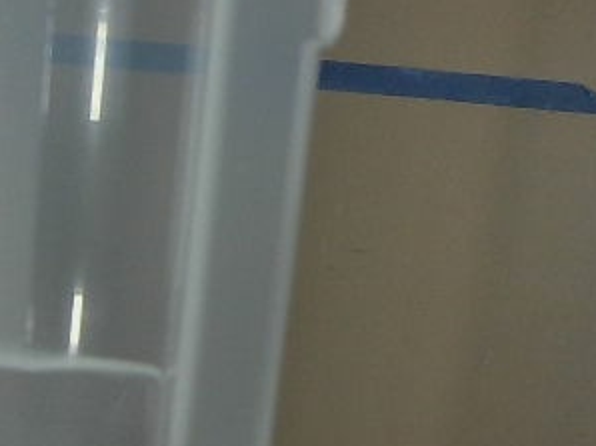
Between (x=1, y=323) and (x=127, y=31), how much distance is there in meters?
0.112

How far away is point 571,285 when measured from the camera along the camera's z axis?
1.059 ft

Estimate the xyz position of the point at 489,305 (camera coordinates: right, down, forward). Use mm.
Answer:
(67, 29, 326)

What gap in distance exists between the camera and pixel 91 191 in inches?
12.50

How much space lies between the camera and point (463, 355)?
33.2 cm

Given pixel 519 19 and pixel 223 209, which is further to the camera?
pixel 223 209

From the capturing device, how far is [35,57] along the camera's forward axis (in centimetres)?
30.4

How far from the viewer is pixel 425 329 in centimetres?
33.0

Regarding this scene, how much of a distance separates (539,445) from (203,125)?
0.554ft

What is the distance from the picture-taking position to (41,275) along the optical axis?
0.327 metres

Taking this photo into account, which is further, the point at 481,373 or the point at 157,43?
the point at 481,373

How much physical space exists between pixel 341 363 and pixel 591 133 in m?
0.119

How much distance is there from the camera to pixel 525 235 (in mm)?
318

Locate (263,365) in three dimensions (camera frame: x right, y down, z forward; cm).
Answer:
(-1.2, 5.0, 33.6)

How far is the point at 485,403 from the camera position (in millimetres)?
338

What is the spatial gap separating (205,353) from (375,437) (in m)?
0.069

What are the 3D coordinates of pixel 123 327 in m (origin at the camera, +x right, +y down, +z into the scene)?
(-0.061, 0.036, 0.333)

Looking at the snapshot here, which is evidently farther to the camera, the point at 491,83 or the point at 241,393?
the point at 241,393

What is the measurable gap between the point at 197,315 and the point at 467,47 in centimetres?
13.1

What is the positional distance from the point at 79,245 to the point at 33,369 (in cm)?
5.0

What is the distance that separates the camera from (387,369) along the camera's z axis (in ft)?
1.099
